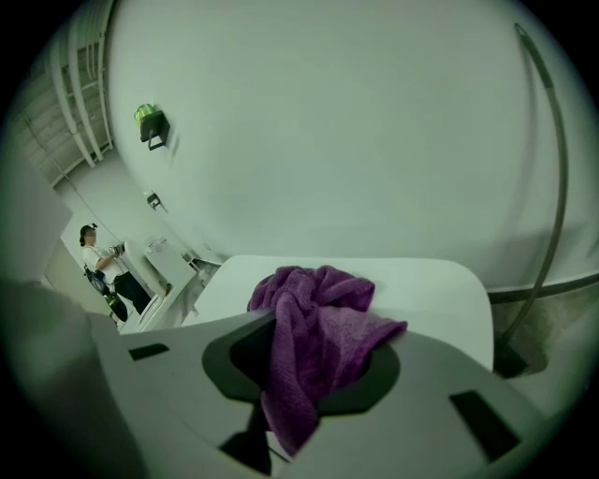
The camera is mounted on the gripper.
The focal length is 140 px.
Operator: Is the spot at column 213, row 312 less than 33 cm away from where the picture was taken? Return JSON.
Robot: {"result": true}
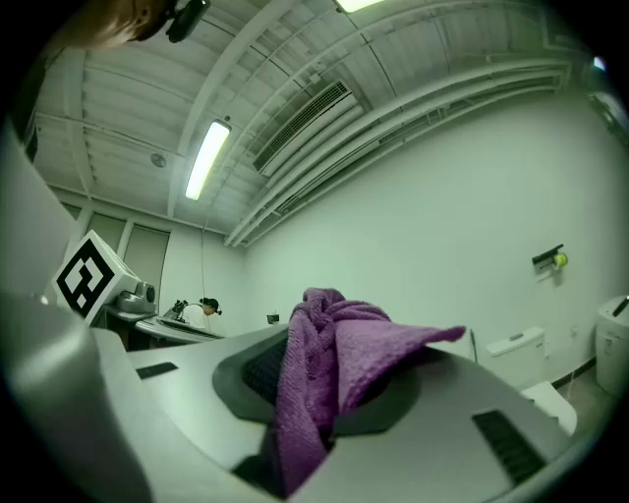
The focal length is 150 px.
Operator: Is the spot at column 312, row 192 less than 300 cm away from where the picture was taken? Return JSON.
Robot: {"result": true}
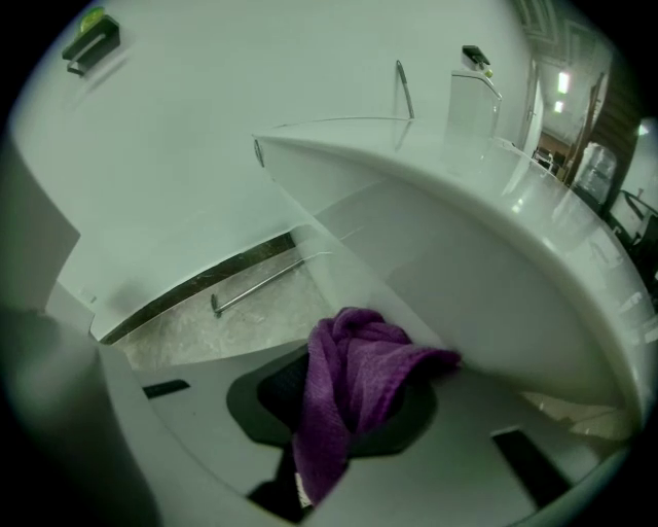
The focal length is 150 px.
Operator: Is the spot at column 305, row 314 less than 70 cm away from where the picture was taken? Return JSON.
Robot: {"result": true}
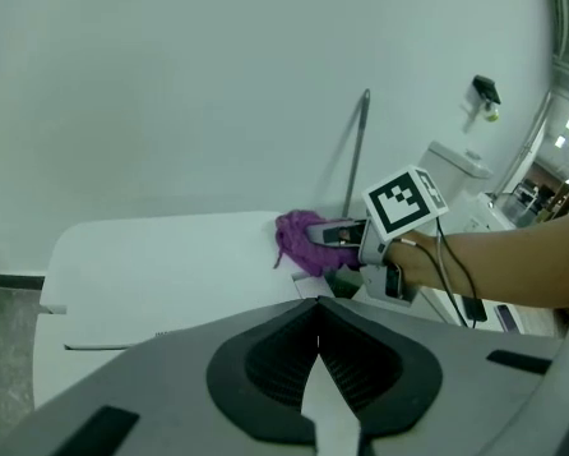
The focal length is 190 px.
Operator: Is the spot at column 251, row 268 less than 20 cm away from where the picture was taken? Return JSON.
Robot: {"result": false}
